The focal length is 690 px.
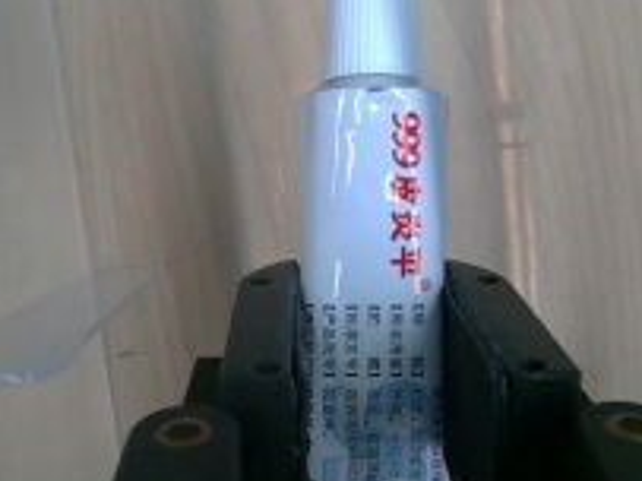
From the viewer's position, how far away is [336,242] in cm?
9.5

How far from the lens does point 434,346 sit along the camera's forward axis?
94mm

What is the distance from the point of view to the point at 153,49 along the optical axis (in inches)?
5.96

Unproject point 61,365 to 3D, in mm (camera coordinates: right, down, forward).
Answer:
(-59, 29, 155)

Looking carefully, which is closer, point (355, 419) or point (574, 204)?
point (355, 419)

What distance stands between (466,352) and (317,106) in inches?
1.56

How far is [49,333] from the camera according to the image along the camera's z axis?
154mm

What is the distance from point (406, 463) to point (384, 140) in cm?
4.4

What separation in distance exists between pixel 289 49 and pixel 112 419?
0.308 feet

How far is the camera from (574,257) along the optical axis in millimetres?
165

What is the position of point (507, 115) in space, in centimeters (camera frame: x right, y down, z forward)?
(4.3, -2.9, 16.0)

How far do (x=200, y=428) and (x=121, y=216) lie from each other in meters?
0.093

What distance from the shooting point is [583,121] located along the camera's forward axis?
0.162 m

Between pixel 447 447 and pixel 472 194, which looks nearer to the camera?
pixel 447 447

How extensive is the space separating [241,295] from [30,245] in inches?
3.13

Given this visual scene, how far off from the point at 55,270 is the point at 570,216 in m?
0.120

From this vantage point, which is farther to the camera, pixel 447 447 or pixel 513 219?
pixel 513 219

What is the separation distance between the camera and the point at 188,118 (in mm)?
153

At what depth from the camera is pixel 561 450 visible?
73 millimetres

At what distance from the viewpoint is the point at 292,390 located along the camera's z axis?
7.4 centimetres

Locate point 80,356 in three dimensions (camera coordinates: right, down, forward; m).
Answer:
(-0.055, 0.026, 0.155)
